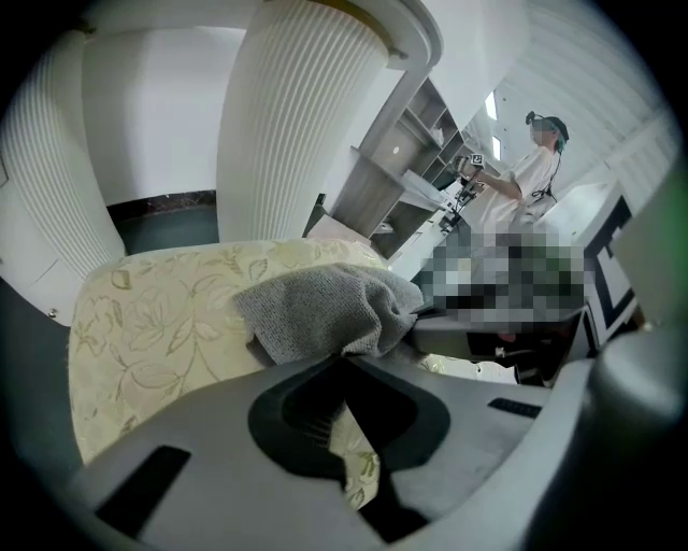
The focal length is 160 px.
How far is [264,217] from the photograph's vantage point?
0.35m

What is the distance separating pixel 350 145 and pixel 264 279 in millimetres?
1010

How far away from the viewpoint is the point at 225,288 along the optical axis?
10.2 cm

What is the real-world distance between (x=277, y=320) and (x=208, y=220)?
789 millimetres

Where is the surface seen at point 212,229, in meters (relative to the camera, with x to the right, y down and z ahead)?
(-0.555, -0.192, 0.578)

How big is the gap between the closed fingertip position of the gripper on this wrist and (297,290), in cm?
5.8

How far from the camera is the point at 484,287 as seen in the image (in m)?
0.12

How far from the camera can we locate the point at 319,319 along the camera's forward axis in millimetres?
114

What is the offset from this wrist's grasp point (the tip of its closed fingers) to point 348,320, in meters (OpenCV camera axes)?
(-0.003, -0.020, 0.005)

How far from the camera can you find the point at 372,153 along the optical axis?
2.572 feet

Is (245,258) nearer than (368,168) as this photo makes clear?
Yes

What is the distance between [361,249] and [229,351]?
0.17 meters

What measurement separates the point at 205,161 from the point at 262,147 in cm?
54.3

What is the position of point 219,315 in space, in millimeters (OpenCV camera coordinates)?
(-80, 27, 90)

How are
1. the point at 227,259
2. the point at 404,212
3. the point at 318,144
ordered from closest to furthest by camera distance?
1. the point at 227,259
2. the point at 318,144
3. the point at 404,212

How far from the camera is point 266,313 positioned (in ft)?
0.35

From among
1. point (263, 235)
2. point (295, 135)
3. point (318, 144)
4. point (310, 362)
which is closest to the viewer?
point (310, 362)

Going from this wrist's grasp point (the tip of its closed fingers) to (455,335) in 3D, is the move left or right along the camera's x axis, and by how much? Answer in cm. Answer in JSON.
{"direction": "right", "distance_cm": 6.9}

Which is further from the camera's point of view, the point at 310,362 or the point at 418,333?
the point at 418,333

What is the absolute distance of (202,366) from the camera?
6.9cm

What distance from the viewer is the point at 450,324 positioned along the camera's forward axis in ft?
0.32

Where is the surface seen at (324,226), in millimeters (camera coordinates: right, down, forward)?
(-92, -253, 837)

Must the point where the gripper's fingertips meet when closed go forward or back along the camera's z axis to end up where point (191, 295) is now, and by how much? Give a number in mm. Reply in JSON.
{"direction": "back", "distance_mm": 22}

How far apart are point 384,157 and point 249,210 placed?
1061 millimetres

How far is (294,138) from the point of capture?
0.23 m

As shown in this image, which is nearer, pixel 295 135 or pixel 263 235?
pixel 295 135

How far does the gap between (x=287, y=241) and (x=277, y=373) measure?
123 millimetres
